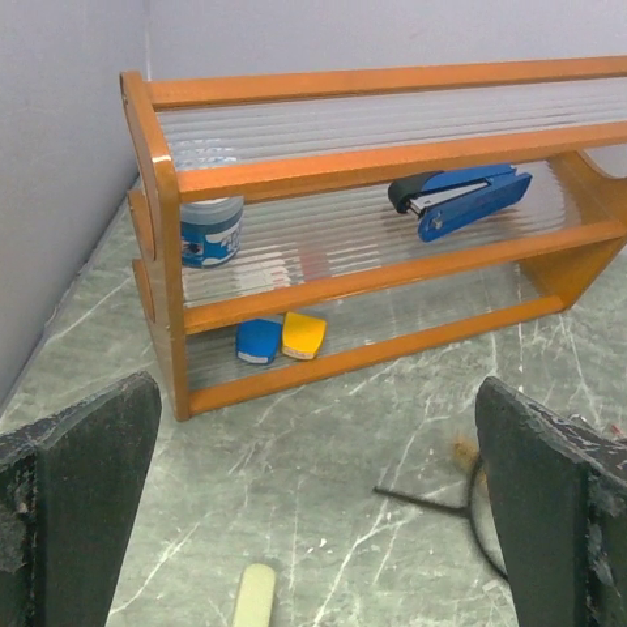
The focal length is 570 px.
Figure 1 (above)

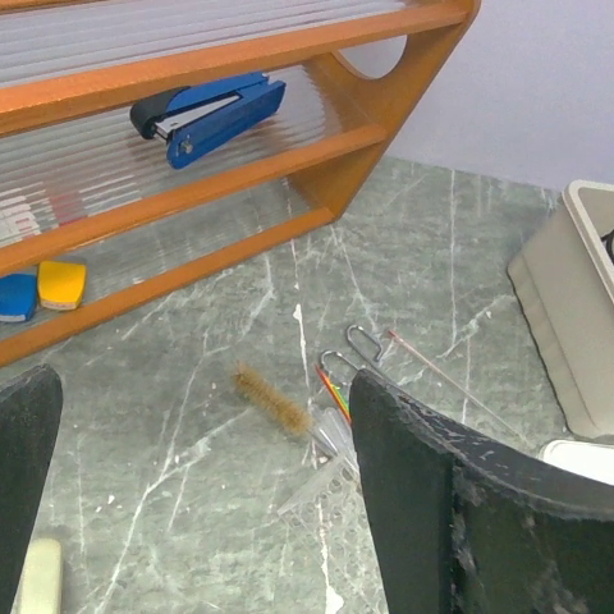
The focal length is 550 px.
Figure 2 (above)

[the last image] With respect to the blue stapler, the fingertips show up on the right side of the frame.
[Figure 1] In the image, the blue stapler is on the right.
